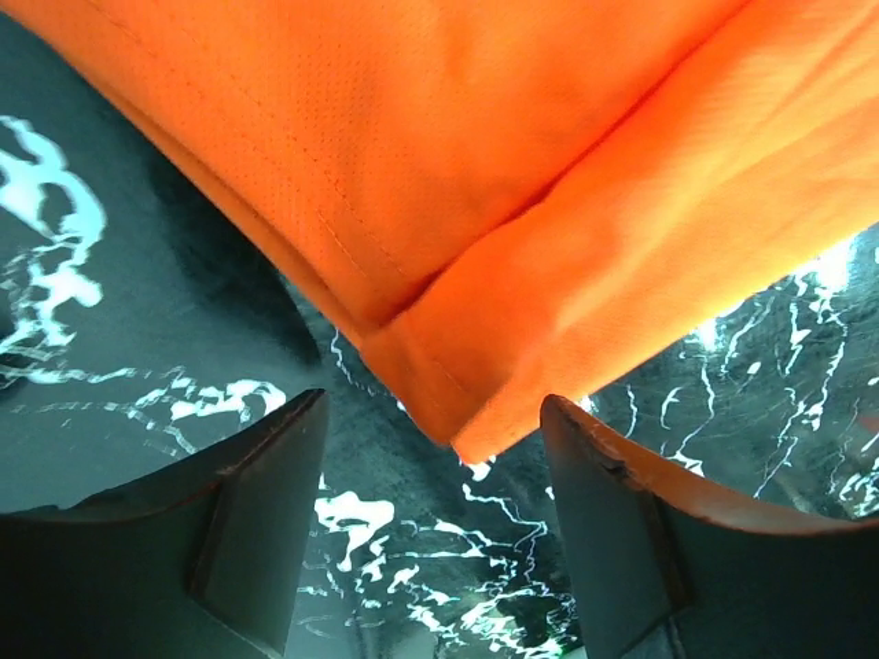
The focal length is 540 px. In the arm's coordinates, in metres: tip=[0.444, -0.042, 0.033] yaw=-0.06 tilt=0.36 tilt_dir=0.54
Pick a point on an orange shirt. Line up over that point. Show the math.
Orange shirt: pixel (517, 192)
Going straight down, the gripper lands at: (434, 403)
Error right in the image ≈ 0.018 m
Error up in the image ≈ 0.059 m
Image right, in the arm's axes = (cos(yaw), sin(yaw)) = (cos(-0.06), sin(-0.06)) = (0.998, -0.060)
Image up, in the arm's axes = (-sin(yaw), cos(yaw)) = (0.060, 0.998)
Move = error right * image right + error up * image up = 0.018 * (0.998, -0.060) + 0.059 * (0.060, 0.998) = (0.022, 0.058) m
Goal = tip + move = (0.444, -0.042) + (0.022, 0.058) = (0.466, 0.016) m
Length of the move = sqrt(0.022^2 + 0.058^2) = 0.062 m
Lined up before the move (within 0.02 m)? 0.062 >= 0.02, so no
